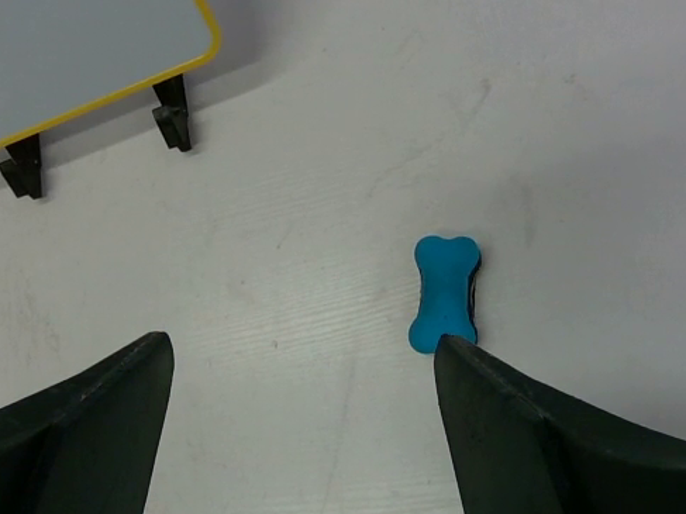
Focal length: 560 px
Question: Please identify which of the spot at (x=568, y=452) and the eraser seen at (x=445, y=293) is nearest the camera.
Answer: The spot at (x=568, y=452)

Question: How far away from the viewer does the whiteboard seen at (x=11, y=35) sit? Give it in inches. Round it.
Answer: 15 inches

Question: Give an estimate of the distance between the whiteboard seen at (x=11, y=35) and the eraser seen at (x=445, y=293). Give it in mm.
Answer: 346 millimeters

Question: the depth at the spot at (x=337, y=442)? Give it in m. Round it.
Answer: 0.35 meters

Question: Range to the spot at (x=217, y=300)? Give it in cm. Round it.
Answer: 39 centimeters

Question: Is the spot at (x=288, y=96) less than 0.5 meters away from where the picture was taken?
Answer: Yep

